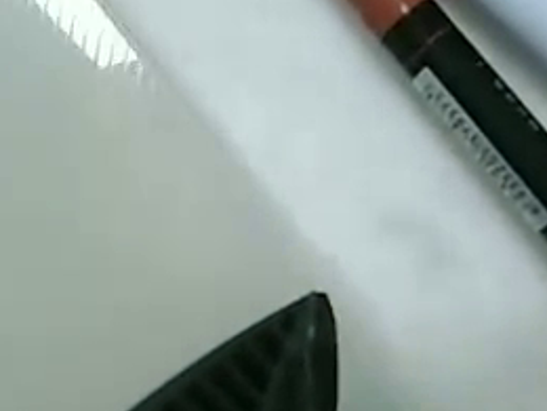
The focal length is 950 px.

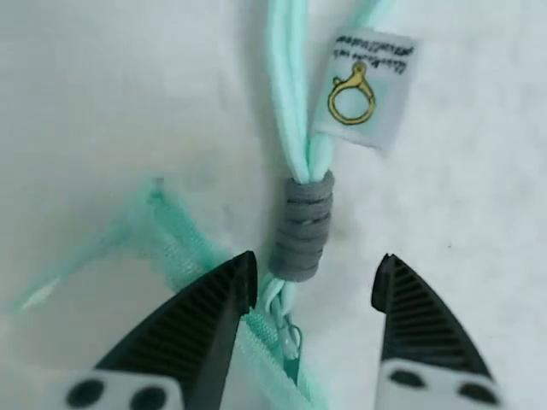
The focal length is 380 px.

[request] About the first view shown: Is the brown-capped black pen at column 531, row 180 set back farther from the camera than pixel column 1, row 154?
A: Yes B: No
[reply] B
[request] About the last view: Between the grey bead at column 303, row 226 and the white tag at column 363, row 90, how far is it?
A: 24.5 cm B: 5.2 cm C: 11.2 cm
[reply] B
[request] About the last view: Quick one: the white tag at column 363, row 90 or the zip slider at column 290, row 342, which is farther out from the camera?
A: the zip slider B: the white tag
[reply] A
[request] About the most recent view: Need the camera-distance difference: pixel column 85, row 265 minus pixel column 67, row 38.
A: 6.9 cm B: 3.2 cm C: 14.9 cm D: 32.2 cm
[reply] B
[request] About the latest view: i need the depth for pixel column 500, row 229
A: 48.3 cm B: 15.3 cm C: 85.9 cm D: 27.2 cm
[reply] B
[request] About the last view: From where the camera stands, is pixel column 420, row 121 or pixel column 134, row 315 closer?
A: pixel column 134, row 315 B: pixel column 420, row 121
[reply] B
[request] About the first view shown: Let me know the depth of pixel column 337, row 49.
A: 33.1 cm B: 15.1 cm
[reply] B
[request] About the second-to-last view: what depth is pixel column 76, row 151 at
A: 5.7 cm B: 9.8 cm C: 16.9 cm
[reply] C
